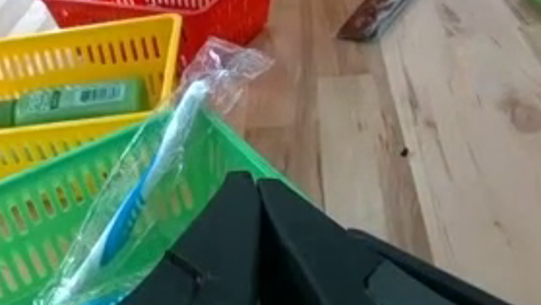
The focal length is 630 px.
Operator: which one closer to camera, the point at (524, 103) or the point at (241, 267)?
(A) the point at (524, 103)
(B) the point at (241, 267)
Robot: B
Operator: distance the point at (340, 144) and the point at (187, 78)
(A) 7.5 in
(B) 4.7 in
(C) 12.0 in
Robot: B
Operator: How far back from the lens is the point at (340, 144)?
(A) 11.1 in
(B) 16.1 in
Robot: B
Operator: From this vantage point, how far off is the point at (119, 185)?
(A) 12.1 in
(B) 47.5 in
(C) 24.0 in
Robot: A
